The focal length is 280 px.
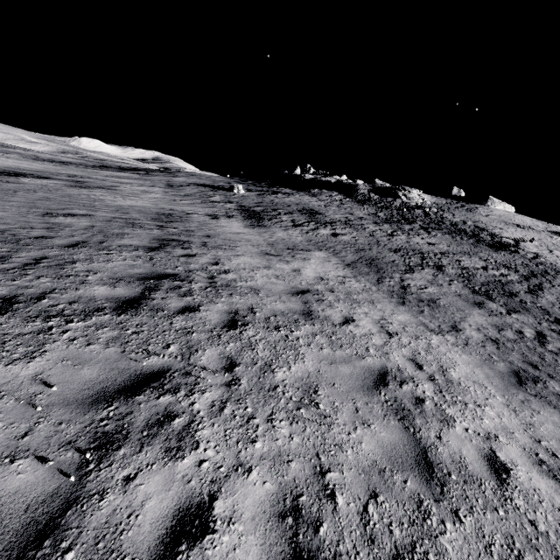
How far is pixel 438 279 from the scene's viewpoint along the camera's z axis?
1430 cm

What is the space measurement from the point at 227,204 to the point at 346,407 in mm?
23920

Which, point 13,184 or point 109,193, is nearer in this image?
point 13,184

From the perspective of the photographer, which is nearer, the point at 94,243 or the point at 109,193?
the point at 94,243

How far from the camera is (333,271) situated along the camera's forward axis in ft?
41.0

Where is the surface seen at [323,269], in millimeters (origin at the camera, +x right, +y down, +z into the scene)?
(1900, -441, 12281)

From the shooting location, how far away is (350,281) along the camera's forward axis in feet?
38.7

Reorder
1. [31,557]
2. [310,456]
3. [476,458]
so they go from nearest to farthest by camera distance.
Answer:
1. [31,557]
2. [310,456]
3. [476,458]

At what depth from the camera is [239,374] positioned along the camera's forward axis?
4504mm

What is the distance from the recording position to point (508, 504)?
11.2 feet

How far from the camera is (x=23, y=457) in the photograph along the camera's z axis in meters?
2.72

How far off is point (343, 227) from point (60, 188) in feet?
63.6

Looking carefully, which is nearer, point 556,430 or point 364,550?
point 364,550

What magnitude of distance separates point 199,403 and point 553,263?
1133 inches

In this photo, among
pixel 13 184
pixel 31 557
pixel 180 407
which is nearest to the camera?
pixel 31 557

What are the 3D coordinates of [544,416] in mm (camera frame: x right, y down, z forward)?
(5173, 2659, 5473)

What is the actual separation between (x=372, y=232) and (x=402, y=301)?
1328cm

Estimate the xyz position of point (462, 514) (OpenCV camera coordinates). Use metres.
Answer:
(2.05, 2.65, 3.15)

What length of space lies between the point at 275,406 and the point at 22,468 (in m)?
2.75

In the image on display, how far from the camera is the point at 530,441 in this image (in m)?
4.66

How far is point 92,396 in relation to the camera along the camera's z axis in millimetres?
3521

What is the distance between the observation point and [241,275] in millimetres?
9148

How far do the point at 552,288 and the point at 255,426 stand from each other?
20041 mm
